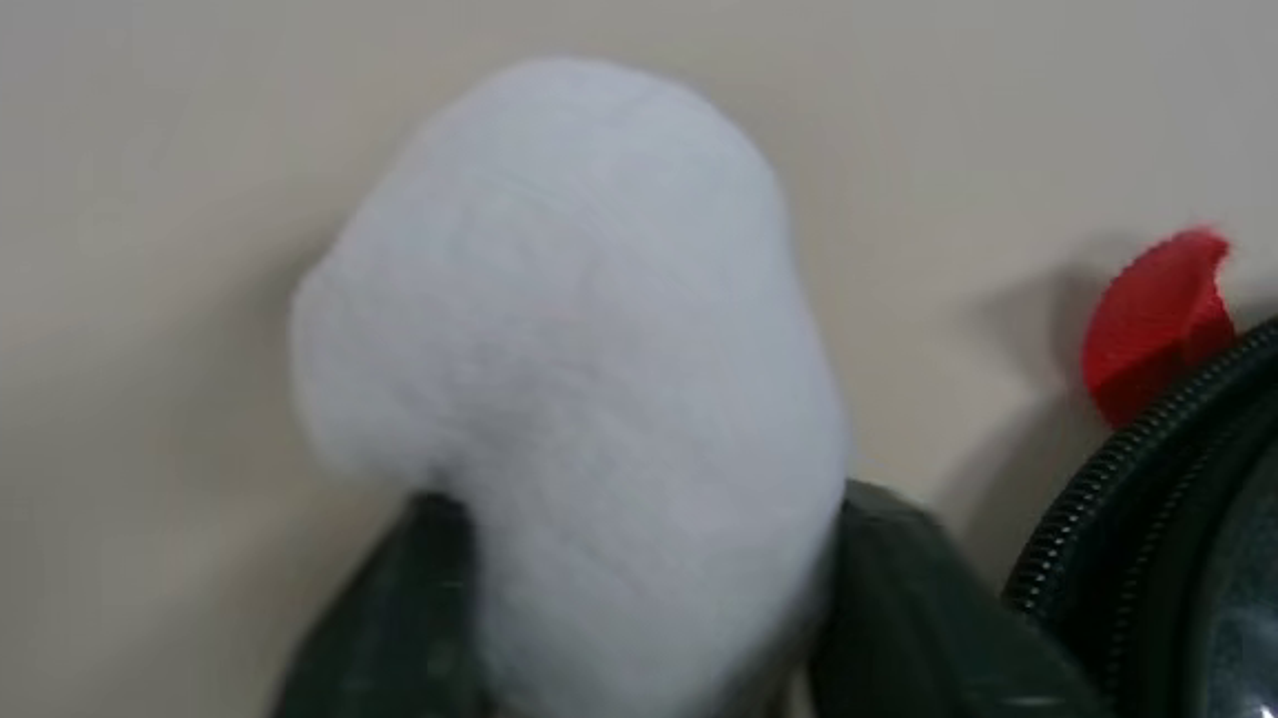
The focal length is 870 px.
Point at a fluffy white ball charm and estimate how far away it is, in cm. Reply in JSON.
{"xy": [574, 386], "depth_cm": 7.3}
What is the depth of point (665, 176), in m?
0.076
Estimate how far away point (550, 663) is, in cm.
7.4
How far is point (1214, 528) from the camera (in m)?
0.092
